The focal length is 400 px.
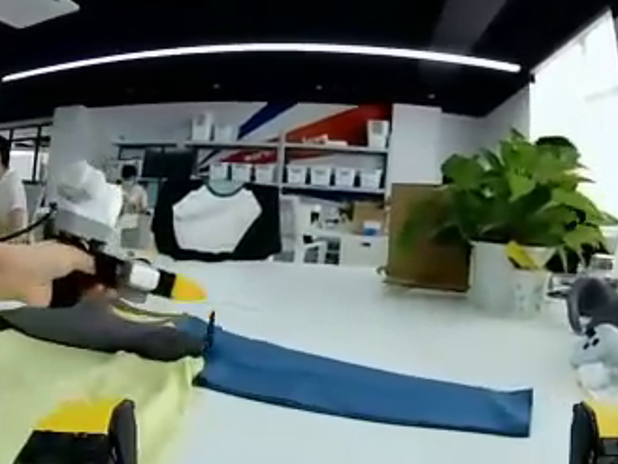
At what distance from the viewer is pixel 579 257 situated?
65.2cm

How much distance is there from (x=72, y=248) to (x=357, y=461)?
1.036ft

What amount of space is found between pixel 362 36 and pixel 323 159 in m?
1.905

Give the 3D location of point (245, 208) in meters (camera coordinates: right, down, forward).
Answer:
(-0.221, -0.082, 1.378)

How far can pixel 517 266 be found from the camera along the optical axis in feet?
2.178

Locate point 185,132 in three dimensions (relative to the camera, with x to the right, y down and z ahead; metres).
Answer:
(-1.909, -1.492, 5.754)

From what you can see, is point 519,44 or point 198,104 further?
point 198,104

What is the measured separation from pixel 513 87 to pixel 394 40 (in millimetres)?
1670

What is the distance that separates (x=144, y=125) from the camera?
5820mm

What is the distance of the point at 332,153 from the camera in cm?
535.5

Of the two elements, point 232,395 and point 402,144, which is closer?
point 232,395

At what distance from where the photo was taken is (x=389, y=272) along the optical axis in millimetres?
991

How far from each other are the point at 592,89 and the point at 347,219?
2511 mm

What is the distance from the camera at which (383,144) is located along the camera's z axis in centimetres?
527.4

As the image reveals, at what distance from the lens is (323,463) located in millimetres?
240

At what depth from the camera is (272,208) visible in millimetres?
1363

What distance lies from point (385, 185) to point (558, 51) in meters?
2.835

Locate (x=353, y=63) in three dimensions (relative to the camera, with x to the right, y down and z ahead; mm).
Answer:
(533, -2172, 4772)

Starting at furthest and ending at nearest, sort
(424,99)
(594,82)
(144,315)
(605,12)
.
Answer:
(424,99) > (594,82) > (605,12) > (144,315)

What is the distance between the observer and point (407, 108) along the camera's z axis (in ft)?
17.449

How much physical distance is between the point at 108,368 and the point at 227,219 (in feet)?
3.452

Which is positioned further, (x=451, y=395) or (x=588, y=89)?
(x=588, y=89)

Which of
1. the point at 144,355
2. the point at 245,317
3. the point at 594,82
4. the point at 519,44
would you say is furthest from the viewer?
the point at 519,44
